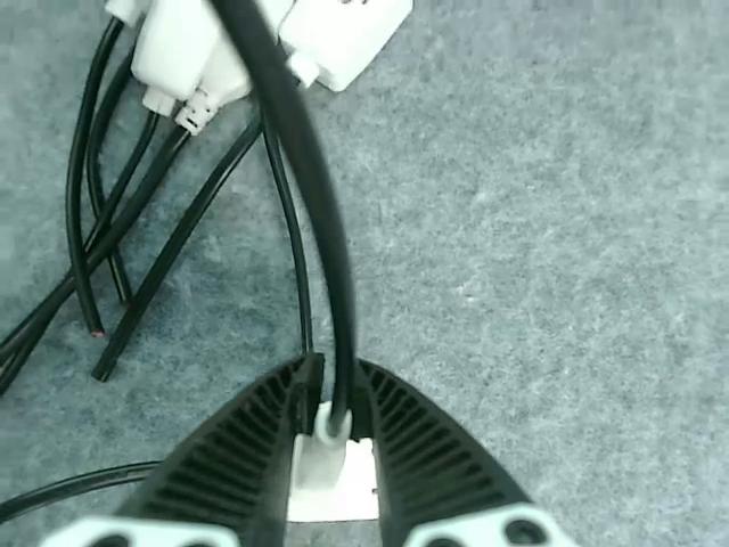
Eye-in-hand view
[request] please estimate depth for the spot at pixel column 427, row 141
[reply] Roughly 19.1 cm.
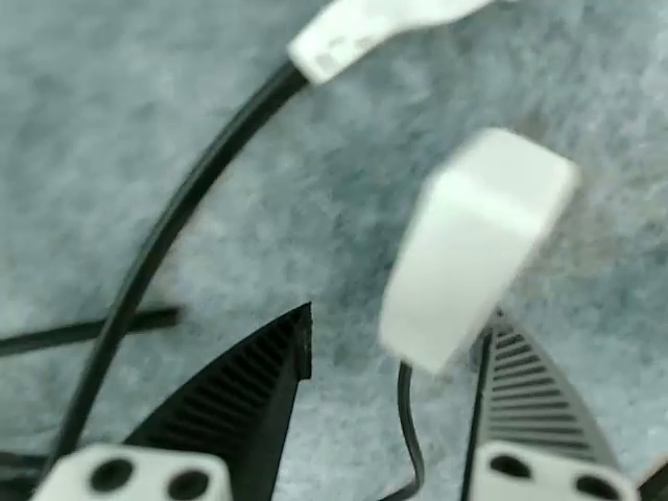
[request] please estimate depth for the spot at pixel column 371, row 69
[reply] Roughly 8.8 cm.
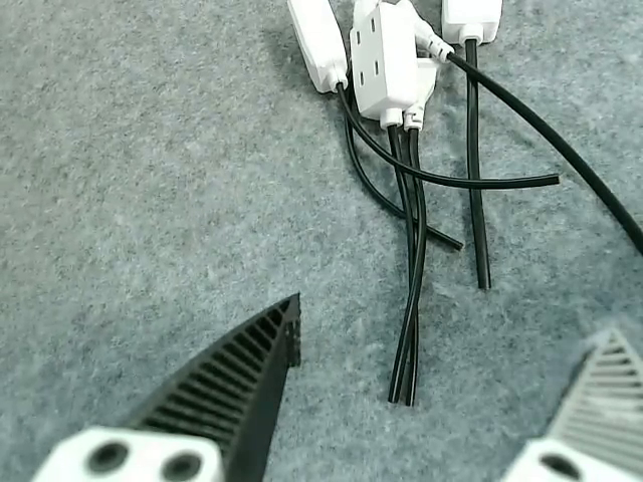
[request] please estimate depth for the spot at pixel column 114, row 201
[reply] Roughly 24.6 cm.
